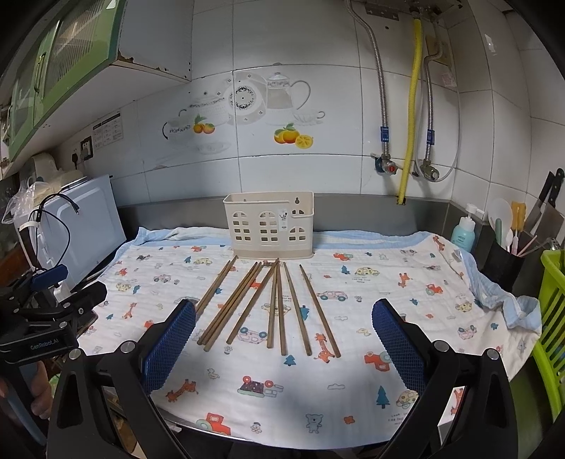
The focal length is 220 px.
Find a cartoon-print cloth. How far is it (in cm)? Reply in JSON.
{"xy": [357, 286], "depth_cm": 40.3}
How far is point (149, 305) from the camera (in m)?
0.37
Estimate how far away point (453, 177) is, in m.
0.50
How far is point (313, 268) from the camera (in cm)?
46.8
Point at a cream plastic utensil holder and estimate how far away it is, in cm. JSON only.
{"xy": [269, 225], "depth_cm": 46.6}
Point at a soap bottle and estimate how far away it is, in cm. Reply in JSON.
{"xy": [464, 233], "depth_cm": 40.0}
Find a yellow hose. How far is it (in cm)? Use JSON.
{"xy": [411, 106], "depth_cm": 38.4}
